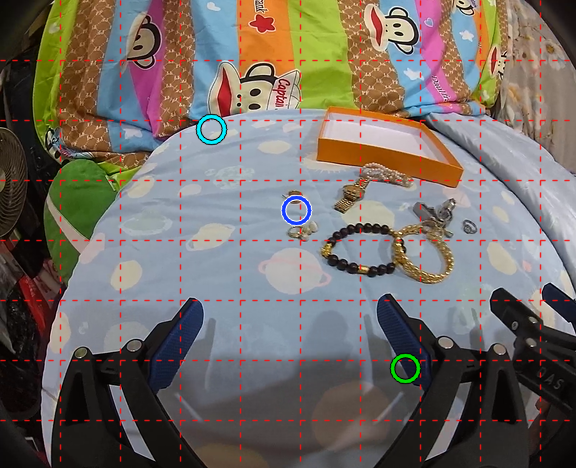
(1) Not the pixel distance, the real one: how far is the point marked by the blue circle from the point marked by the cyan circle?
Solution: That's roughly 29.8 cm.
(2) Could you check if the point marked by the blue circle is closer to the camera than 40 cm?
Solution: yes
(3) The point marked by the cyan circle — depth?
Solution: Roughly 38.3 cm from the viewpoint.
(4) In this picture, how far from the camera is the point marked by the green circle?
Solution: Somewhere near 7.2 cm.
